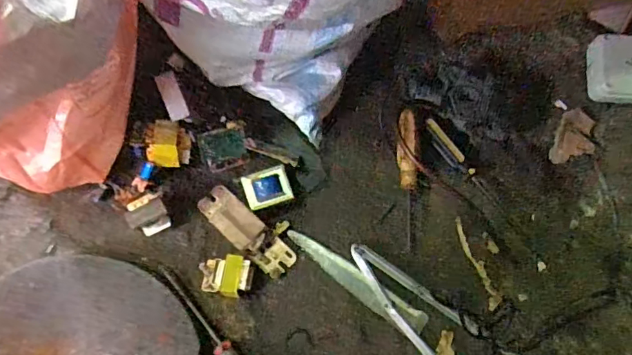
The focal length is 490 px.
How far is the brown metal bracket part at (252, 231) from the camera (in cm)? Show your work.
Edges: (206, 196), (288, 268)
Physical size ~ 12.5 cm
Apparent size = sqrt((288 - 206)**2 + (268 - 196)**2) = 109 px
Distance from the camera = focal length * physical size / apparent size = 490 * 12.5 / 109 = 56.2 cm
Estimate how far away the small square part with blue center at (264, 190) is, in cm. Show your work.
Edges: (244, 196), (289, 181)
Physical size ~ 5.3 cm
Apparent size = sqrt((289 - 244)**2 + (196 - 181)**2) = 47 px
Distance from the camera = focal length * physical size / apparent size = 490 * 5.3 / 47 = 55.3 cm
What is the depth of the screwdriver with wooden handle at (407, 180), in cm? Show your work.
Edges: (407, 107), (406, 251)
Physical size ~ 16.8 cm
Apparent size = sqrt((407 - 406)**2 + (251 - 107)**2) = 144 px
Distance from the camera = focal length * physical size / apparent size = 490 * 16.8 / 144 = 57.2 cm
